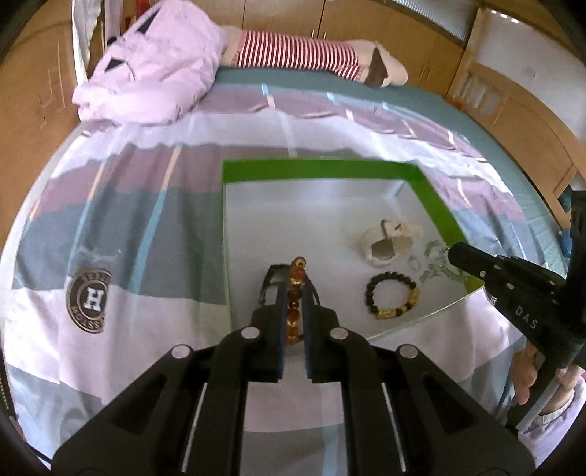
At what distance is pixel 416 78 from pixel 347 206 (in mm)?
1363

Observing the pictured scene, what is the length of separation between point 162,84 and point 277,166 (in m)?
0.383

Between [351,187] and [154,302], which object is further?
[351,187]

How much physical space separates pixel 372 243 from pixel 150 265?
0.246 metres

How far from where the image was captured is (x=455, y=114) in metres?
0.889

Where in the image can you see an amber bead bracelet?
(295, 293)

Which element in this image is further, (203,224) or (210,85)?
(210,85)

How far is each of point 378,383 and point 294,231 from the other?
224 mm

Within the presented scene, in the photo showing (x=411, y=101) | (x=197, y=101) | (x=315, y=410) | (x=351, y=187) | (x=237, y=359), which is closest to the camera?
(x=237, y=359)

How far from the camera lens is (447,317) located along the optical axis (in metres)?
0.226

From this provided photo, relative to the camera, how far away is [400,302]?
0.233 m

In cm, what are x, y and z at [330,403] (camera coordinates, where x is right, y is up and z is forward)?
(3.5, -15.8, 16.4)

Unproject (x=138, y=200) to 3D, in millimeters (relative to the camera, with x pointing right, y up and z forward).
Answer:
(-210, 44, 253)

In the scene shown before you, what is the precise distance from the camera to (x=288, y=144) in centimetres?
37.9

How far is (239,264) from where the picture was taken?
235mm

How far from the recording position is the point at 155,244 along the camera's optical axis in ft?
0.753

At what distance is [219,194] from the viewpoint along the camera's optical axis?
28.7 centimetres

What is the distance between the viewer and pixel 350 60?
709 mm
